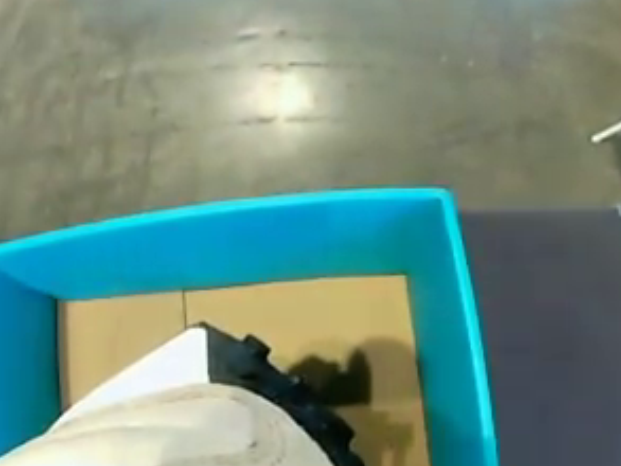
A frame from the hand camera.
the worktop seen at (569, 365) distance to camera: 15.4 inches.
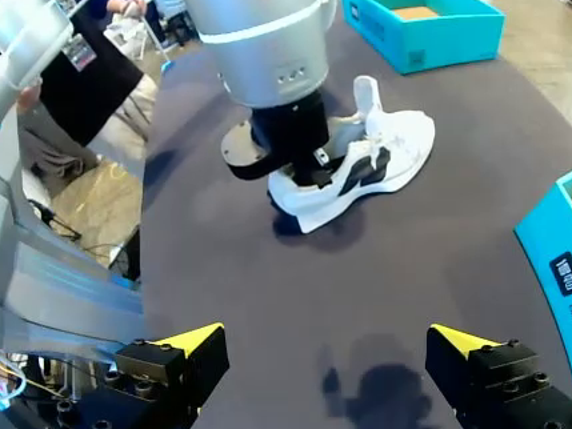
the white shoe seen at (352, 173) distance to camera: 14.6 inches.
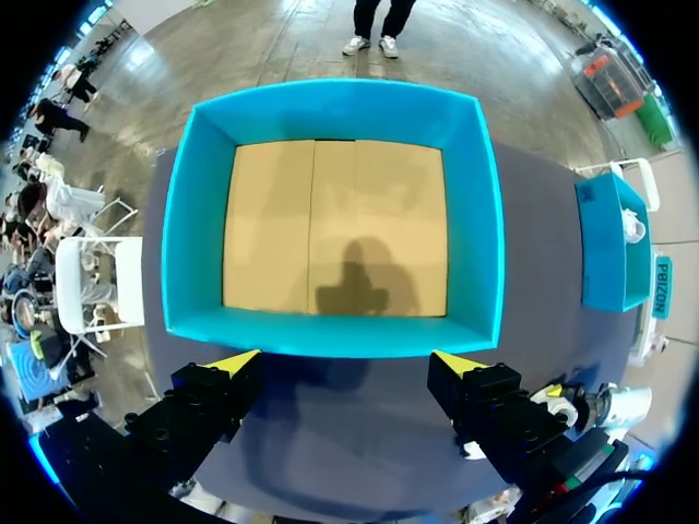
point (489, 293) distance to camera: 8.4 inches.
